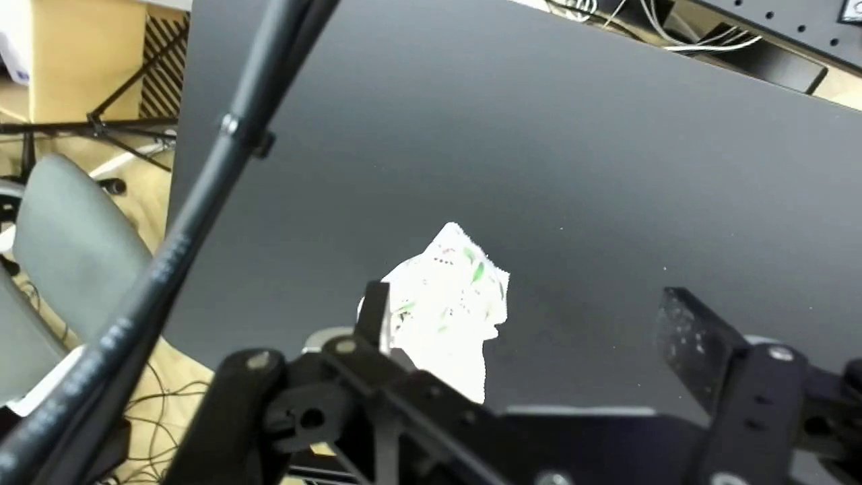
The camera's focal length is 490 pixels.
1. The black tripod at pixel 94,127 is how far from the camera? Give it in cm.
136.8 cm.
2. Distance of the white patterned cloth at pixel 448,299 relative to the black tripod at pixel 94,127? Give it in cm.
141.6 cm.
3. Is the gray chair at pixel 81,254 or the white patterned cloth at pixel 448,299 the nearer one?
The white patterned cloth.
